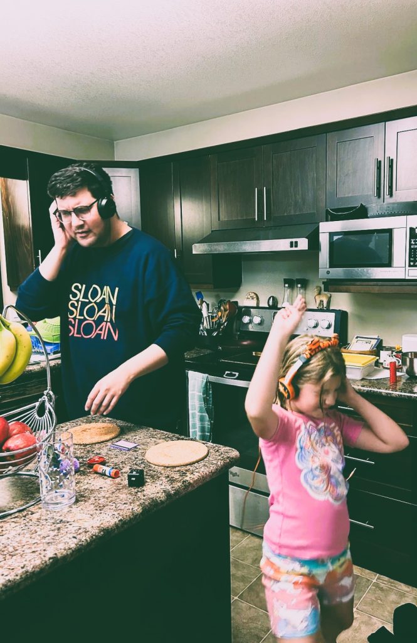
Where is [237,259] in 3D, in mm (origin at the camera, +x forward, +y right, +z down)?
(3570, 212, -455)

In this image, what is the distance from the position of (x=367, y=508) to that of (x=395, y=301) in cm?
121

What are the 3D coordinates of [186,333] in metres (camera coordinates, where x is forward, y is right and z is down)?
(1.59, -0.07, 0.04)

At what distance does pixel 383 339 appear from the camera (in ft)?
9.77

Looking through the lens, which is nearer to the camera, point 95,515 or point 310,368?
point 95,515

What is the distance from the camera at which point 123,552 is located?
3.57 feet

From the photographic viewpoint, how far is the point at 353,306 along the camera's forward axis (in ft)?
10.0

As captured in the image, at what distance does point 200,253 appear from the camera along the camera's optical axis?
3.23 m

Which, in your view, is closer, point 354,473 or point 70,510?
point 70,510

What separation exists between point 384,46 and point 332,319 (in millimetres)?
1495

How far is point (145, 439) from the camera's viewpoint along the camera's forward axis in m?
1.50

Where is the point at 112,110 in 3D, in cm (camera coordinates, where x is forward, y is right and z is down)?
(340, -67, -148)

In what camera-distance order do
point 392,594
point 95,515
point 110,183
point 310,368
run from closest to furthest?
point 95,515 → point 310,368 → point 110,183 → point 392,594

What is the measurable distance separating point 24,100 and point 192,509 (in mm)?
2965

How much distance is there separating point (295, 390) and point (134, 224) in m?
2.75

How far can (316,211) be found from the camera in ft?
9.23

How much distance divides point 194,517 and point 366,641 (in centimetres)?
117

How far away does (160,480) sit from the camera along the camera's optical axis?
1.20 meters

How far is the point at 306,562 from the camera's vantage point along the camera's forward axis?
121cm

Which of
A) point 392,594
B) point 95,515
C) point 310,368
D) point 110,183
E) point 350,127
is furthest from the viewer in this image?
point 350,127

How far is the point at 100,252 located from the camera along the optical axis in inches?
66.8

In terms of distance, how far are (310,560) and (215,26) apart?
7.19ft

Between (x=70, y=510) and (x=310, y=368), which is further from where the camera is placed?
(x=310, y=368)
